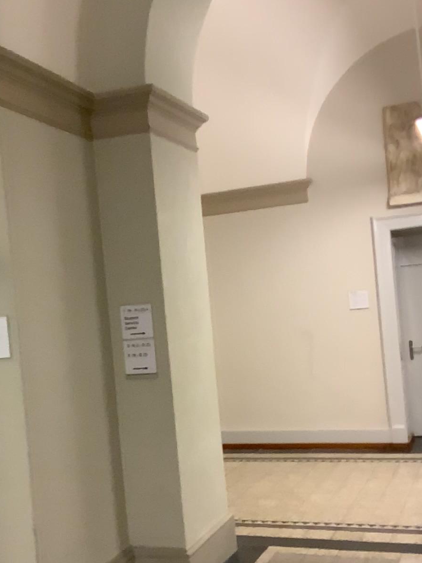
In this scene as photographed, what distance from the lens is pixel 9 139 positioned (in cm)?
383

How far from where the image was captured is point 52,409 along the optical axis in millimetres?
3859

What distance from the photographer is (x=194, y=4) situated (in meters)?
4.94

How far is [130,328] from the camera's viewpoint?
14.6 feet

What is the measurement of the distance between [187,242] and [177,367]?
84cm

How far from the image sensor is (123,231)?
4.49 m

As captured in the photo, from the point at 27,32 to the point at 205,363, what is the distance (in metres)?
2.29

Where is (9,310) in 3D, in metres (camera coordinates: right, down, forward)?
(-1.01, 0.14, 3.73)

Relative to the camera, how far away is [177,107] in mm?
4703

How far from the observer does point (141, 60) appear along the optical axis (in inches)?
178

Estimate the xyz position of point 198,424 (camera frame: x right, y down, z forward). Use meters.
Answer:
(-0.08, 0.92, 4.83)

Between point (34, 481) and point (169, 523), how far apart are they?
3.74 ft

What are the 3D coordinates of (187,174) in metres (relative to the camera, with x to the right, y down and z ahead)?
(-0.15, -0.69, 4.91)

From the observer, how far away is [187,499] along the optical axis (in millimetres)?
4576

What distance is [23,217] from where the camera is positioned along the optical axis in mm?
3865
